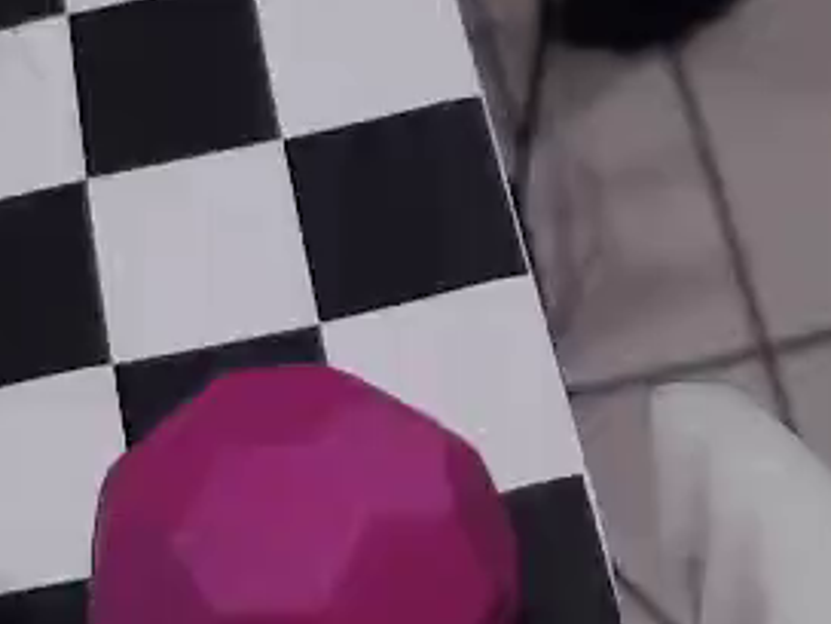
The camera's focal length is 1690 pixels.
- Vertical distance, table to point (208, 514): 3.2 centimetres
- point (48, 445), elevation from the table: 0.0 centimetres
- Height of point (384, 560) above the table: 3.0 centimetres
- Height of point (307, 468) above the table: 3.1 centimetres
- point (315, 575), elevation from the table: 3.1 centimetres
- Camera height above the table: 14.5 centimetres
